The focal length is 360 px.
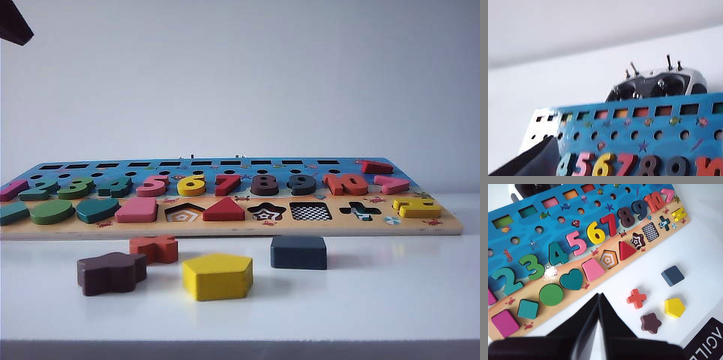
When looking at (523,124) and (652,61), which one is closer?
(652,61)

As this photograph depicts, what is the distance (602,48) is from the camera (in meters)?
0.877

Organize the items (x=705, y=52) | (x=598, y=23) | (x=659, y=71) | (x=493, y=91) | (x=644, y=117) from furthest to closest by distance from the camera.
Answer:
(x=493, y=91) > (x=598, y=23) > (x=705, y=52) > (x=659, y=71) > (x=644, y=117)

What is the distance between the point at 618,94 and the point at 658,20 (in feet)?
0.831

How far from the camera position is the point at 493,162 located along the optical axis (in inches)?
28.68

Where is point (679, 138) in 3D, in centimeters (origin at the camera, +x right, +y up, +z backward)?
(8.5, -5.9, -42.0)

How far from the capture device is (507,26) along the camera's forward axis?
3.231ft

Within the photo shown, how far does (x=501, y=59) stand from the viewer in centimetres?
113.1

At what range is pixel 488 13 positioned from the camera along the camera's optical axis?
982 mm

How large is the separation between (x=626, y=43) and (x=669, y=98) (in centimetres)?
39.3

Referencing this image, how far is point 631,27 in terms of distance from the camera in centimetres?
79.5

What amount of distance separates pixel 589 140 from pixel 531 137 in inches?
5.68

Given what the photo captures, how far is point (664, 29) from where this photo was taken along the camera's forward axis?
2.494 feet

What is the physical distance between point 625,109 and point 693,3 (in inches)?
11.42

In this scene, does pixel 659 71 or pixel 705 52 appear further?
pixel 705 52

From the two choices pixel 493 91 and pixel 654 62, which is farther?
pixel 493 91

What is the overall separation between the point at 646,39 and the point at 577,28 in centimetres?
17.4

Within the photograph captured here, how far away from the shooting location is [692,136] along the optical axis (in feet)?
1.342

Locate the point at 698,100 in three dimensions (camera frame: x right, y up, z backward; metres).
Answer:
(0.110, -0.016, -0.426)

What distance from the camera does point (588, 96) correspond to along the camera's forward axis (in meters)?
0.730

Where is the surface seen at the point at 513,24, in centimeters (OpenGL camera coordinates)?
(-23.0, 16.2, -97.0)

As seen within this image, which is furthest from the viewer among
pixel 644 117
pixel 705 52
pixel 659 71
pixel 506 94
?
pixel 506 94

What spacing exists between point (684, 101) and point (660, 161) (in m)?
0.077
